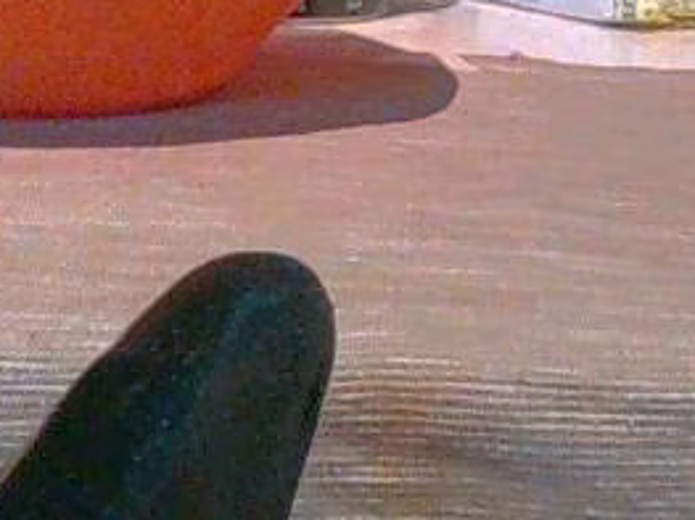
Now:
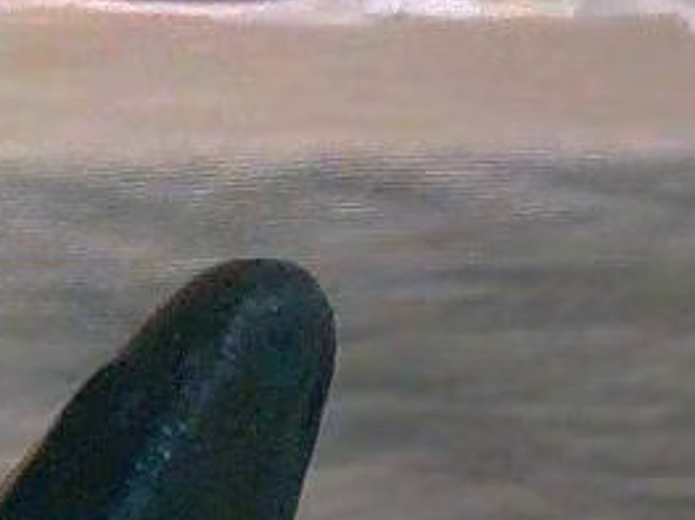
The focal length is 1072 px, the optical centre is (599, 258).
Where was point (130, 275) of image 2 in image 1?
out of view
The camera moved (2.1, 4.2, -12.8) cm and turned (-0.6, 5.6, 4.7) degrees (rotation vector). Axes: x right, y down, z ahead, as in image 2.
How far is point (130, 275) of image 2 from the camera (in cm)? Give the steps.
In image 1: out of view, so can't triangulate
Depth by eye: about 26.3 cm
